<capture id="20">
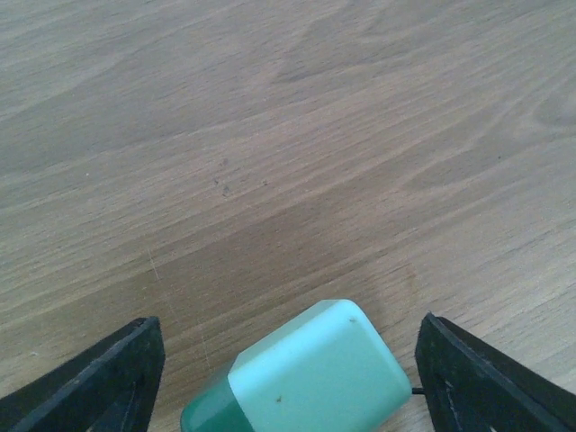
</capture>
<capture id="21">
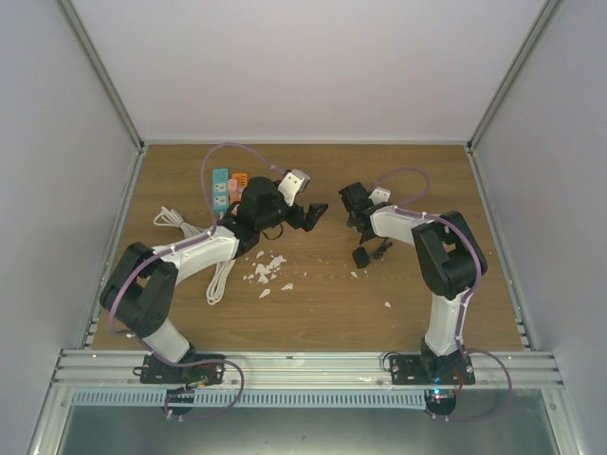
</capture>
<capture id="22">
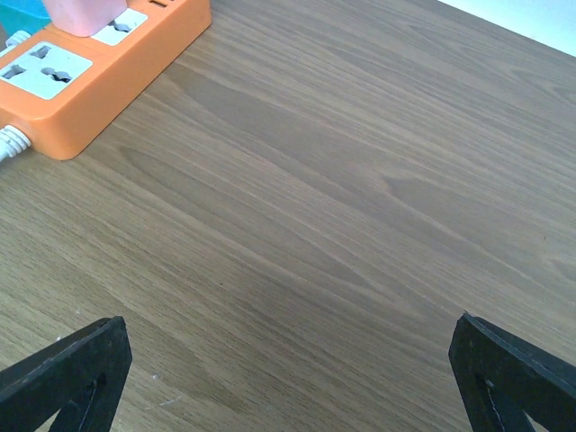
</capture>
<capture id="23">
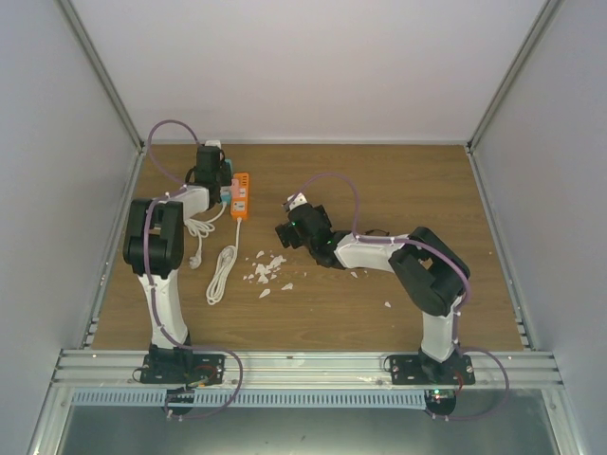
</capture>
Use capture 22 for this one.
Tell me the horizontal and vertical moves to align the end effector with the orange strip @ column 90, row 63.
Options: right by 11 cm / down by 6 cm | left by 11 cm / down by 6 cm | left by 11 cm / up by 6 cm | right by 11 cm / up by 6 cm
left by 11 cm / up by 6 cm
